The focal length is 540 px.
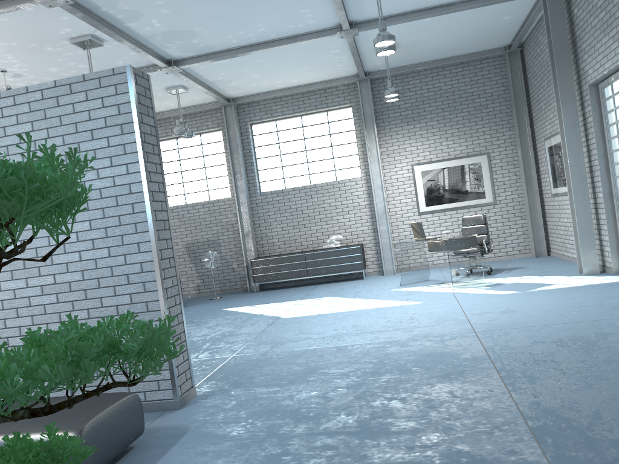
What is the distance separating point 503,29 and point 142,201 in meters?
7.52

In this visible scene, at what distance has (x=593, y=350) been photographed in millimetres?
3885

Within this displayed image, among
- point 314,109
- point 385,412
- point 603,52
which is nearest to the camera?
point 385,412

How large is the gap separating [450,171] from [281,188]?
3462 mm

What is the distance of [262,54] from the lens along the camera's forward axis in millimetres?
8573

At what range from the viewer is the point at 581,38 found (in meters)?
6.96

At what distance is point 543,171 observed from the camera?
977 cm

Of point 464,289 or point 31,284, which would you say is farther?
point 464,289

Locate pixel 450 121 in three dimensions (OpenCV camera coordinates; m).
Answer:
(2.76, -2.17, 10.48)

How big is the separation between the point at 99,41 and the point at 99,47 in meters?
0.31

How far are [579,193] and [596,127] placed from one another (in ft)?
2.91

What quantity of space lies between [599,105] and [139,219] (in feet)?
19.9

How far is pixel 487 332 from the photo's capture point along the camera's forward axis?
485cm

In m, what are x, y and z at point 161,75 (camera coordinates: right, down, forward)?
(-2.45, -2.60, 8.90)

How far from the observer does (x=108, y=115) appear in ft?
12.7

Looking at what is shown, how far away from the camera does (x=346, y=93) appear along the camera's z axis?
10.8m

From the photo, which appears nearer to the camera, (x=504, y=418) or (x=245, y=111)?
(x=504, y=418)

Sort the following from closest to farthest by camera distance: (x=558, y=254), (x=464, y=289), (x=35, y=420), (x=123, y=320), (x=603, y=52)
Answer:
1. (x=123, y=320)
2. (x=35, y=420)
3. (x=603, y=52)
4. (x=464, y=289)
5. (x=558, y=254)

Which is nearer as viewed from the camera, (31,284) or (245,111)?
(31,284)

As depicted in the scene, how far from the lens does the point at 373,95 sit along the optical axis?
35.2ft

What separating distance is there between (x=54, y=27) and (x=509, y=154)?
7.97m

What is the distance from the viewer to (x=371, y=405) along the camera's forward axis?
134 inches

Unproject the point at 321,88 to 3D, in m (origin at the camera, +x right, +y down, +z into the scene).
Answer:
(0.25, -2.92, 10.91)
